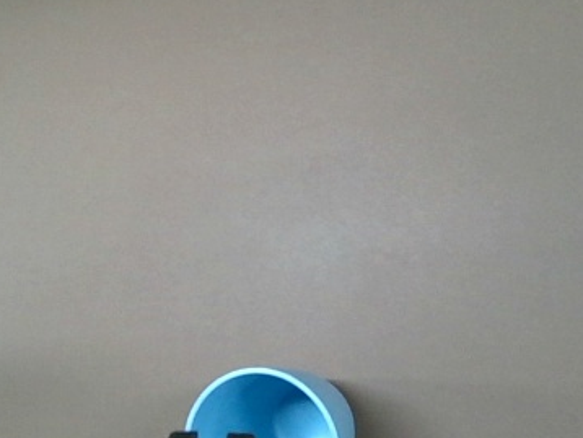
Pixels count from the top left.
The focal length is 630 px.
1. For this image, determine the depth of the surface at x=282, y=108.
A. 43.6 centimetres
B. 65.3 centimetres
A
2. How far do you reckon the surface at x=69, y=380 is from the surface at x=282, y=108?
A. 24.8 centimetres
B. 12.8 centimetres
A
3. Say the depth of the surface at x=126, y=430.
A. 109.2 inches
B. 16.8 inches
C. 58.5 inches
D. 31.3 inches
B
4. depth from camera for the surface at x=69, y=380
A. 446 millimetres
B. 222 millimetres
A
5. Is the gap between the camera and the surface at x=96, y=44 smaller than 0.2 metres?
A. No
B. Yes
A
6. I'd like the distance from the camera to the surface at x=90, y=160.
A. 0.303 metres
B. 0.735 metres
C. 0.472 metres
C
